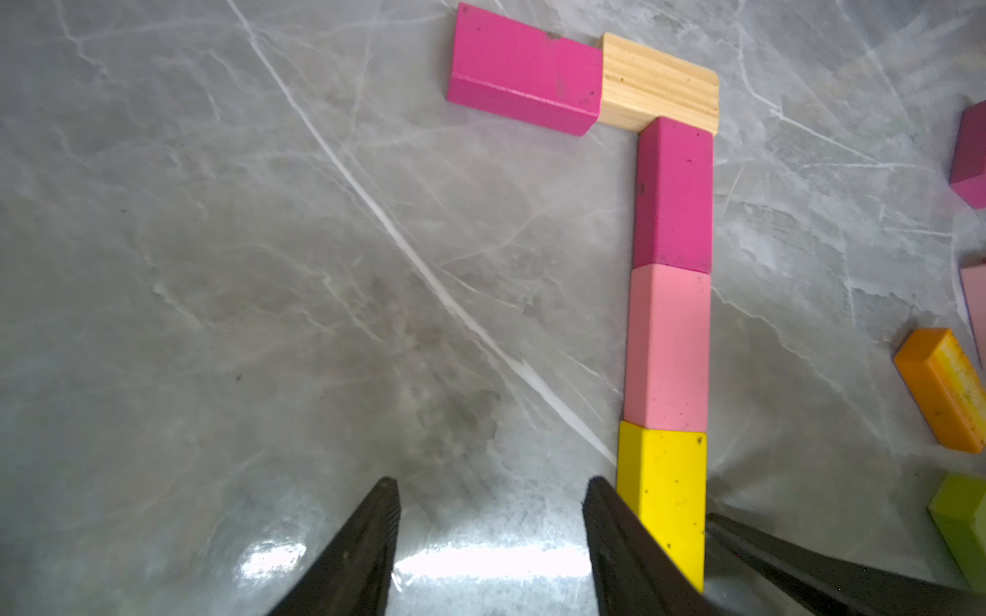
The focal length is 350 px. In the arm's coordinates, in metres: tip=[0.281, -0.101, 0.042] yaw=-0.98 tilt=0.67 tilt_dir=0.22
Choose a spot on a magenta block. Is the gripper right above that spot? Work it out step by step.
Magenta block: pixel (672, 221)
Spot straight below the gripper: (467, 465)
Gap right in the image ~ 0.081 m
Gap up in the image ~ 0.089 m
Image right, in the arm's axes = (cos(yaw), sin(yaw)) = (cos(-0.98), sin(-0.98)) = (0.557, -0.830)
Image up, in the arm's axes = (-sin(yaw), cos(yaw)) = (0.830, 0.557)
Move = gap right * image right + gap up * image up = 0.081 * (0.557, -0.830) + 0.089 * (0.830, 0.557) = (0.119, -0.018) m
Goal = tip + move = (0.281, -0.101) + (0.119, -0.018) = (0.400, -0.119) m
Distance to move = sqrt(0.119**2 + (-0.018)**2) = 0.120 m
Lined up (within 0.02 m)? 0.120 >= 0.02, so no
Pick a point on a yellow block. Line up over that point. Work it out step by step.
Yellow block: pixel (662, 456)
Spot straight below the gripper: (467, 465)
Gap right in the image ~ 0.072 m
Gap up in the image ~ 0.002 m
Image right, in the arm's axes = (cos(yaw), sin(yaw)) = (cos(-0.98), sin(-0.98)) = (0.557, -0.830)
Image up, in the arm's axes = (-sin(yaw), cos(yaw)) = (0.830, 0.557)
Move = gap right * image right + gap up * image up = 0.072 * (0.557, -0.830) + 0.002 * (0.830, 0.557) = (0.042, -0.059) m
Goal = tip + move = (0.281, -0.101) + (0.042, -0.059) = (0.323, -0.160) m
Distance to move = sqrt(0.042**2 + (-0.059)**2) = 0.072 m
Lined up already (within 0.02 m)? 0.072 >= 0.02, so no
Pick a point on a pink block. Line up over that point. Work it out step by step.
Pink block: pixel (529, 75)
Spot straight below the gripper: (467, 465)
Gap right in the image ~ 0.018 m
Gap up in the image ~ 0.136 m
Image right, in the arm's axes = (cos(yaw), sin(yaw)) = (cos(-0.98), sin(-0.98)) = (0.557, -0.830)
Image up, in the arm's axes = (-sin(yaw), cos(yaw)) = (0.830, 0.557)
Move = gap right * image right + gap up * image up = 0.018 * (0.557, -0.830) + 0.136 * (0.830, 0.557) = (0.123, 0.061) m
Goal = tip + move = (0.281, -0.101) + (0.123, 0.061) = (0.404, -0.040) m
Distance to move = sqrt(0.123**2 + 0.061**2) = 0.137 m
Lined up already (within 0.02 m)? 0.137 >= 0.02, so no
